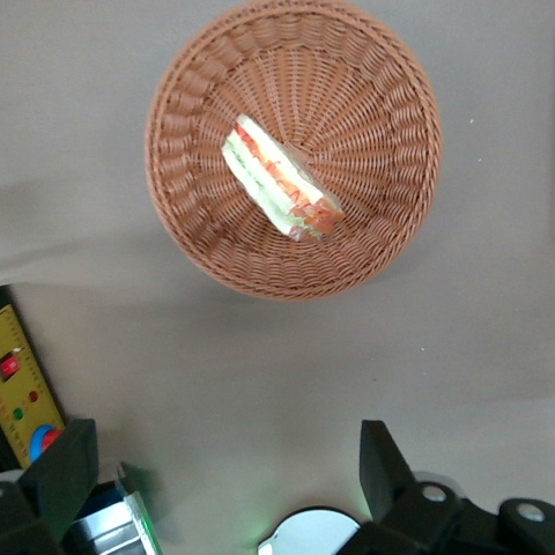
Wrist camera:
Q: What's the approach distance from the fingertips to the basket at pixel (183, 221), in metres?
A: Approximately 0.33 metres
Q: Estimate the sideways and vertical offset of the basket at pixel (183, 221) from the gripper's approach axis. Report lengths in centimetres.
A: 7 centimetres to the left, 6 centimetres up
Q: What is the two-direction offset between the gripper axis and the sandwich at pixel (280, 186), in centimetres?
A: 3 centimetres to the right, 10 centimetres up
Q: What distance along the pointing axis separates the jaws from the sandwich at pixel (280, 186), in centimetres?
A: Approximately 26 centimetres
